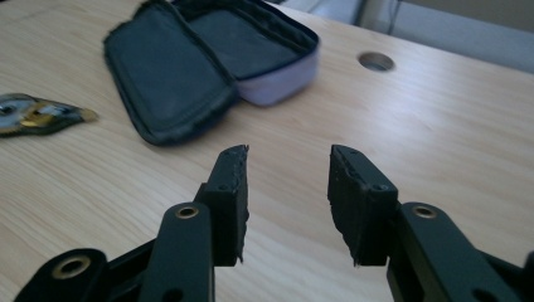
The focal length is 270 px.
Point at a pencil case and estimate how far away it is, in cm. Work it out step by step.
Position in the image: (200, 53)
Opposite edges: (118, 91), (290, 18)
Apparent span = sqrt((290 - 118)^2 + (91 - 18)^2) = 187 px
Actual span: about 22.4 cm
Depth = focal length * actual span / apparent span = 270 * 22.4 / 187 = 32.3 cm
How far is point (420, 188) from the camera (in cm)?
24.0
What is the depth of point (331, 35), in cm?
41.0
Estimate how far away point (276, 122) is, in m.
0.285
